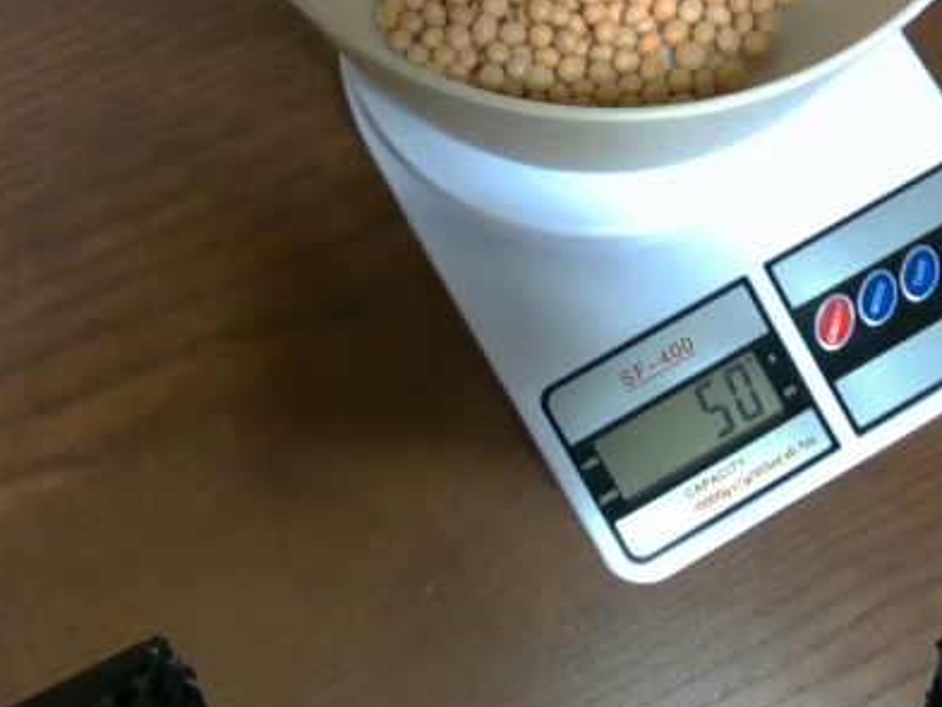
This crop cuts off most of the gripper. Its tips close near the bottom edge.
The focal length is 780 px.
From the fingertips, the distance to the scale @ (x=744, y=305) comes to 15 cm.
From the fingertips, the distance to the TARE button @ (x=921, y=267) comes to 18 cm.
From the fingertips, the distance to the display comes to 13 cm.
